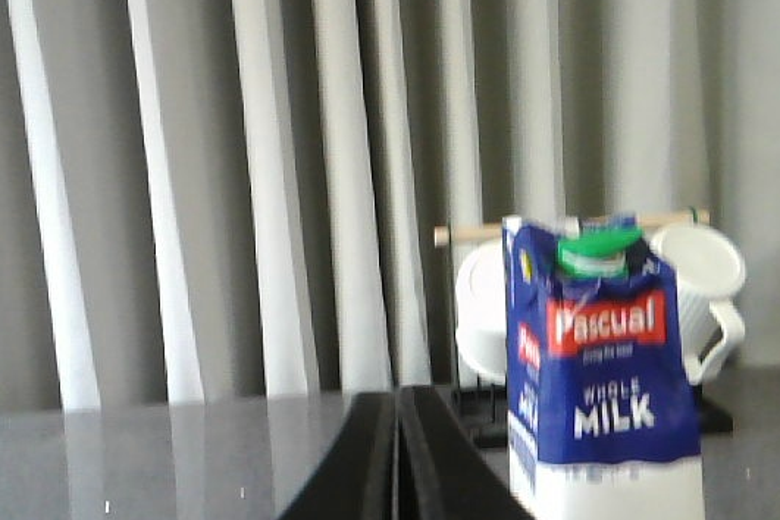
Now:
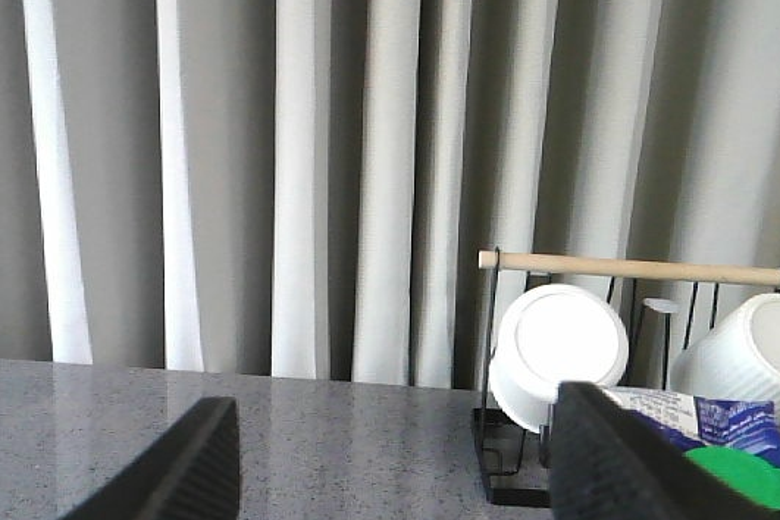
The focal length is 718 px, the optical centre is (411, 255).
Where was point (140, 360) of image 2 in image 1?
[144, 400]
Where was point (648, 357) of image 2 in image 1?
hidden
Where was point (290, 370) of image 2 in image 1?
[283, 389]
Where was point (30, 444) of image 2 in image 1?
[53, 463]
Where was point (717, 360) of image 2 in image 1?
hidden
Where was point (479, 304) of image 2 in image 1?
[445, 295]
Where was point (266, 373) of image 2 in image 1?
[262, 394]
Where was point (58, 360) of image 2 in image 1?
[68, 411]
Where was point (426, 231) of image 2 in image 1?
[390, 238]
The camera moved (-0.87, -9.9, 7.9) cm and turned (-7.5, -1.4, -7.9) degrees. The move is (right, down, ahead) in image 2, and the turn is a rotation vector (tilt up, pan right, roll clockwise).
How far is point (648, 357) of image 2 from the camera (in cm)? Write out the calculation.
Same point in image 1: hidden, so can't triangulate
Depth ≈ 66.4 cm
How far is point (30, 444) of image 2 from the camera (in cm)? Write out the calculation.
Same point in image 1: (53, 463)
Lens distortion: small
With the camera's turn undone = (53, 463) rotated by (7.5, 1.4, 7.9) degrees = (65, 315)
Disparity in y = 315 - 444 = -129 px
Pixels from centre = 315 - 255 = 60 px
Depth = (focal length * move down - pixels from centre * move ahead) / disparity = (718 * (-9.9) - 60 * 7.9) / (-129) = (-7108.2 - 474) / (-129) = -7582.2 / (-129) = 58.8 cm
